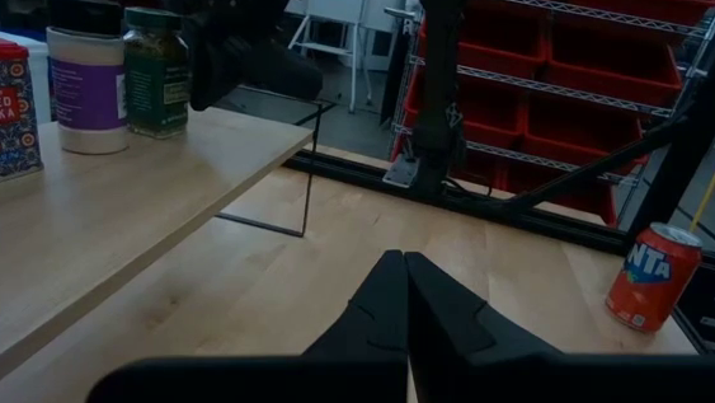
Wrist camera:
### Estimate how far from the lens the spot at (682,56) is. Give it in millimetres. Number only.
1824

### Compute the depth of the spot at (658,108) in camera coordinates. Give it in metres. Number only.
1.829

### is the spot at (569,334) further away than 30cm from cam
yes

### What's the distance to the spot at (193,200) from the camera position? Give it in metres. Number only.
0.294

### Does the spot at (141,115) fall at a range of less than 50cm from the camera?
yes

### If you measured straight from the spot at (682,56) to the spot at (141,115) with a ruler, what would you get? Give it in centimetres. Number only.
230.2

